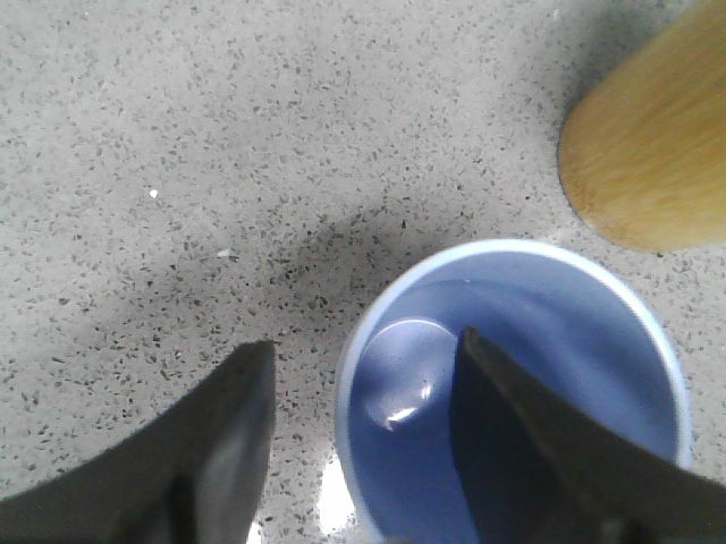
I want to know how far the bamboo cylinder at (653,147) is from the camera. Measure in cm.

Roughly 17.9 cm.

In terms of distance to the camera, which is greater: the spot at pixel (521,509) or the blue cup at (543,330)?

The blue cup at (543,330).

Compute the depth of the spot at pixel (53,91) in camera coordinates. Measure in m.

Roughly 0.222 m.

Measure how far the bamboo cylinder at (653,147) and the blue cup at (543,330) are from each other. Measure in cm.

Roughly 7.1 cm.

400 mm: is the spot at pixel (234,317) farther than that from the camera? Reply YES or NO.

NO.

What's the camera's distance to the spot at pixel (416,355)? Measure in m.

Roughly 0.219 m.

